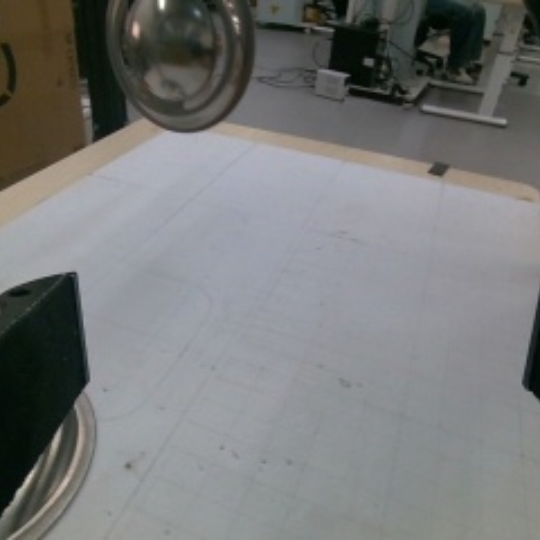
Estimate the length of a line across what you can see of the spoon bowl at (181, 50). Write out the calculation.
Actual size: about 6.3 cm
Opposite edges: (111, 66), (253, 66)
Size in pixels = 253 - 111 = 142 px
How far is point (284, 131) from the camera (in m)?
2.690
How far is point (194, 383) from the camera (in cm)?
31.9
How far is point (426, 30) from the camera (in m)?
3.628
